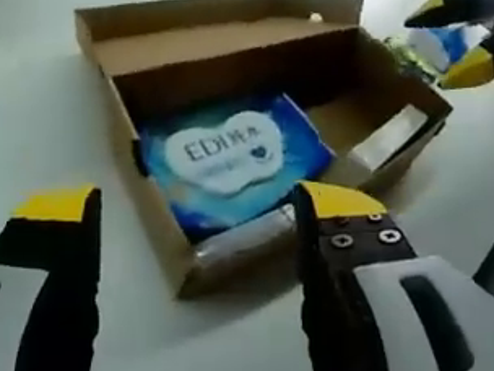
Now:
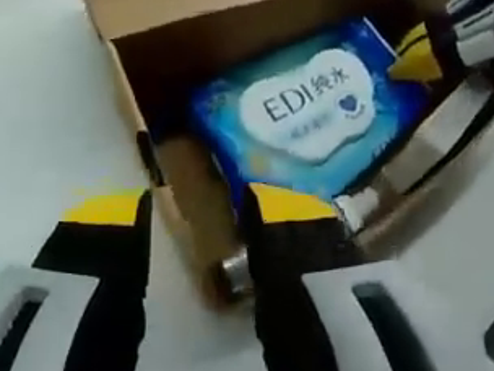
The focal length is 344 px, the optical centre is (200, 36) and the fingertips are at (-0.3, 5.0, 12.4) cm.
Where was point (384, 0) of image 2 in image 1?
[326, 57]
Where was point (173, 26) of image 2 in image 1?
[157, 70]
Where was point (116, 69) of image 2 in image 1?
[113, 99]
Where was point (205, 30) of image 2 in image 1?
[181, 75]
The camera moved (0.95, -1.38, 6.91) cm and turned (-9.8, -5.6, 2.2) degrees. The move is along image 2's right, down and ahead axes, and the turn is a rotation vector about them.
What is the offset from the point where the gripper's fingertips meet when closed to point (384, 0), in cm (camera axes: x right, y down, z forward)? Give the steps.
Match in image 1: (326, 57)
Lens distortion: too large to triangulate
Depth ≈ 28.8 cm
Right of the camera ≈ 17.2 cm
Down from the camera ≈ -3.3 cm
From the fingertips = (right, down, depth) − fingertips = (17.2, -3.3, 28.8) − (-0.3, 5.0, 12.4) = (17.5, -8.3, 16.4) cm
Between the fingers? no
